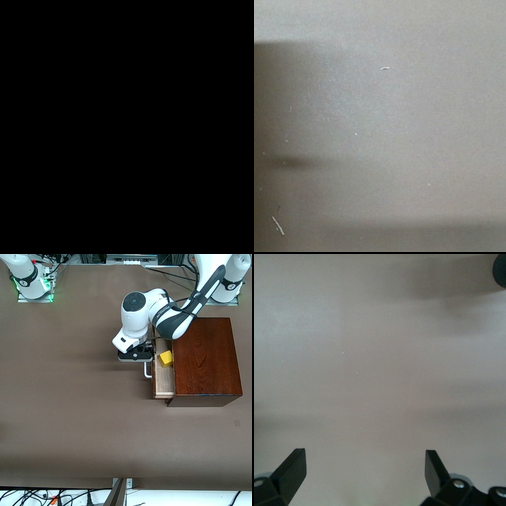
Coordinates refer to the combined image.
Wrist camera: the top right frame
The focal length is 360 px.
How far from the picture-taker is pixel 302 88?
0.277 metres

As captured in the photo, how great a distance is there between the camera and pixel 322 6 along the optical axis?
0.920ft

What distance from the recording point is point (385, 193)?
27.5 centimetres

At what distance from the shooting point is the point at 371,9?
0.922 ft

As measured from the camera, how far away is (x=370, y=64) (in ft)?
0.916

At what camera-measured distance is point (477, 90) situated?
280 millimetres

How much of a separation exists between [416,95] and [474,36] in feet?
0.206

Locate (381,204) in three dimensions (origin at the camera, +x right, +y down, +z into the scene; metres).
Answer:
(0.001, 0.061, 0.274)

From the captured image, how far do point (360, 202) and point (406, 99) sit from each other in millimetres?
87

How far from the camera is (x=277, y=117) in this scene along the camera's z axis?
0.276 meters

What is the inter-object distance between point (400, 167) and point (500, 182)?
78mm

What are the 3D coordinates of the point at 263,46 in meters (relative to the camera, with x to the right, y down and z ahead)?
(-0.092, -0.062, 0.278)

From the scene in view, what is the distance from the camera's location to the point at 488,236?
275 millimetres

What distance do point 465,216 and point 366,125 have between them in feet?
0.344

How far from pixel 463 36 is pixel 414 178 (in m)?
0.115

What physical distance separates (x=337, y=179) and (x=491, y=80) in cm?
14.1

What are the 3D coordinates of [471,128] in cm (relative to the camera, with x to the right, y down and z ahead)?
(7.0, 0.2, 27.9)

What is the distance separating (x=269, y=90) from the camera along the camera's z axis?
27.6 cm
